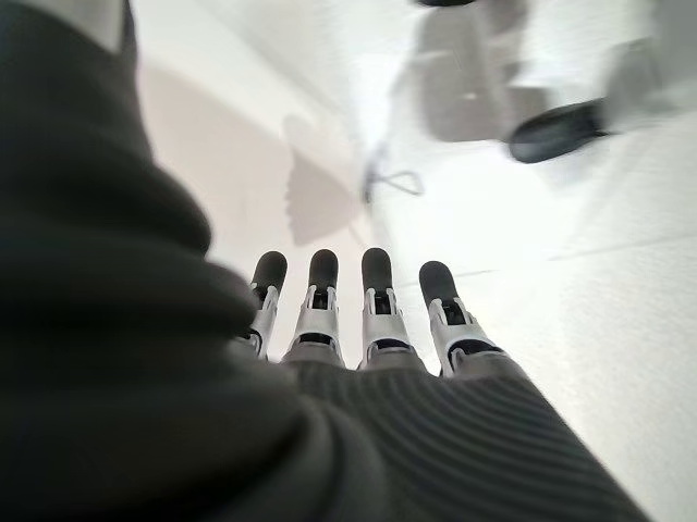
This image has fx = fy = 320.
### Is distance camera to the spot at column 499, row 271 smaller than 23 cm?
no

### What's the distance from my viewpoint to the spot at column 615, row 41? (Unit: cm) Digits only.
40.7

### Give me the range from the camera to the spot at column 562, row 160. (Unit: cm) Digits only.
45.1

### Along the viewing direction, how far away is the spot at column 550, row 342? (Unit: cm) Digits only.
50.2

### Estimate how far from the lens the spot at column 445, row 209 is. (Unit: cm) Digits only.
50.0

